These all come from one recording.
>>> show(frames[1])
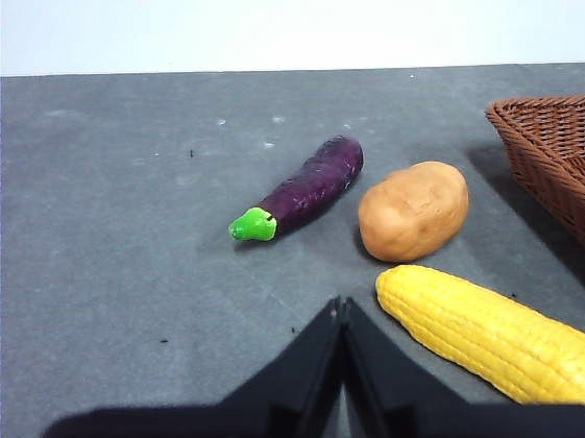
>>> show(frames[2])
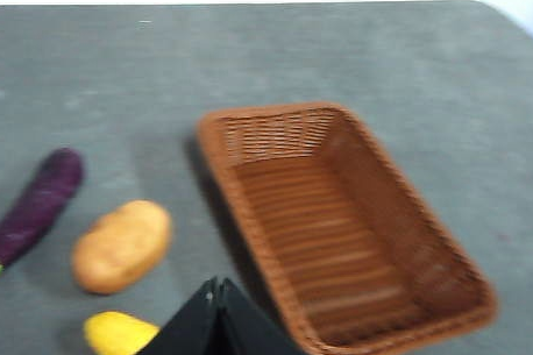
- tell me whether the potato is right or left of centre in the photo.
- left
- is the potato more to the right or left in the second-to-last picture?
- right
